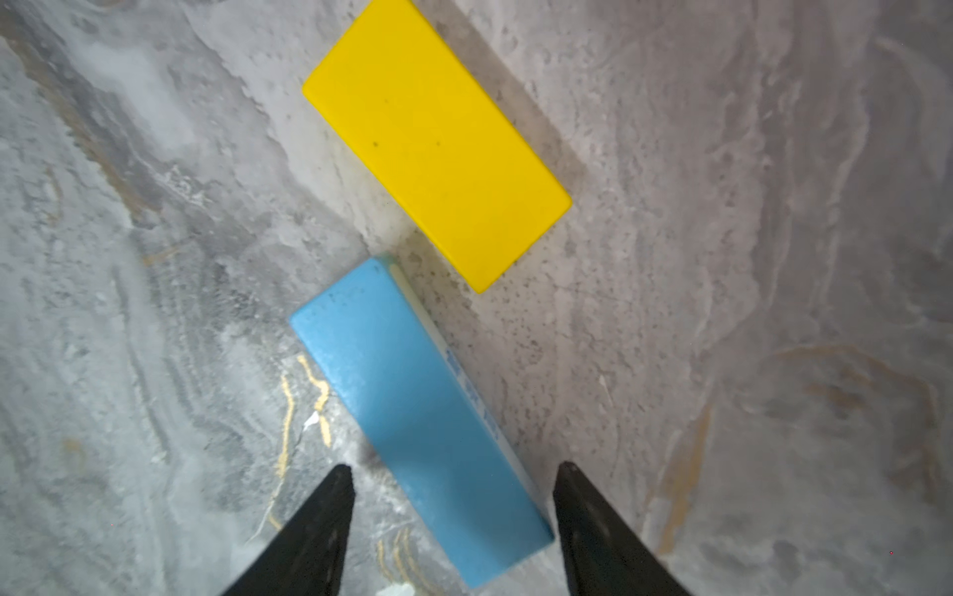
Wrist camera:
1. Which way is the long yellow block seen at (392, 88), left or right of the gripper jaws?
Left.
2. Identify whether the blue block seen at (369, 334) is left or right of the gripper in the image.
From what I can see, left.
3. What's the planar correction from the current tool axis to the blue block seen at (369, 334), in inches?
You'd move 0.9 in left and 1.7 in up.
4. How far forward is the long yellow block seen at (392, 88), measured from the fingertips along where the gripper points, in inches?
Around 0.9 in forward.
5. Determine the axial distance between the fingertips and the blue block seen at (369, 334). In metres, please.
0.006 m.
